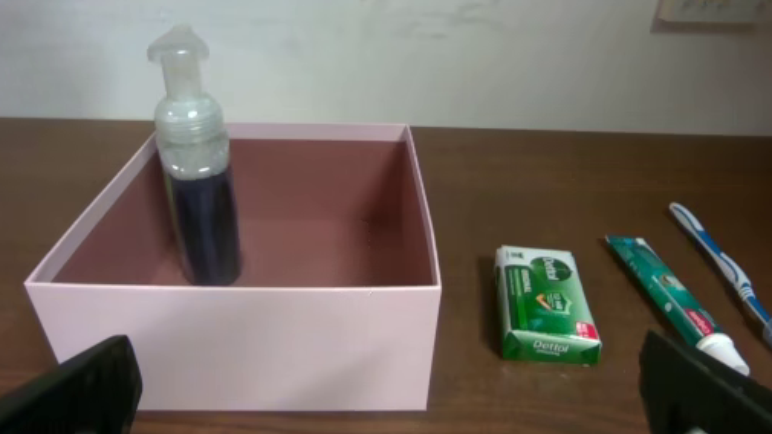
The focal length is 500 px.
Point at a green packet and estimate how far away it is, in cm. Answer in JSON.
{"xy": [544, 315], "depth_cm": 30.7}
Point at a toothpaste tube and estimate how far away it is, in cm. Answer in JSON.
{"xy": [674, 300], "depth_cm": 33.5}
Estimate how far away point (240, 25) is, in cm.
56.8
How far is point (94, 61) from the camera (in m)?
0.588
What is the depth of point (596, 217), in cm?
45.7
